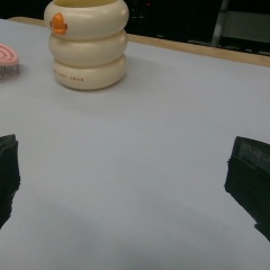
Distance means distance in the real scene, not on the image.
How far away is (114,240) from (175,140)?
11.9 centimetres

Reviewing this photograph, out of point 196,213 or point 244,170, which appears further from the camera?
point 196,213

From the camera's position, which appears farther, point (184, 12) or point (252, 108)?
point (184, 12)

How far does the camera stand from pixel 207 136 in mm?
255

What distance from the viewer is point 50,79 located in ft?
1.10

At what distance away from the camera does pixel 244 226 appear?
182 mm

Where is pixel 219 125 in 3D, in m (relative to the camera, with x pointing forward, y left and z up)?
(0.270, -0.087, 0.010)

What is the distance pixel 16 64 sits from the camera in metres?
0.35

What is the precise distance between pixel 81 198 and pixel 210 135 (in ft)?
0.47

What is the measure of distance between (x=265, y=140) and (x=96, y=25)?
20.8cm

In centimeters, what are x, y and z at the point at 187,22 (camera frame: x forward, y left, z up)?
(172.9, -34.8, 77.0)

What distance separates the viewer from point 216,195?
0.20 meters

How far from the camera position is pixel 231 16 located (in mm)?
1561

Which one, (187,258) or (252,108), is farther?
(252,108)

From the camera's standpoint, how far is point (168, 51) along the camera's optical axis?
429 millimetres

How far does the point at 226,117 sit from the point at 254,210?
0.21 metres

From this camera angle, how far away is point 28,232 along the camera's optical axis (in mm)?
162
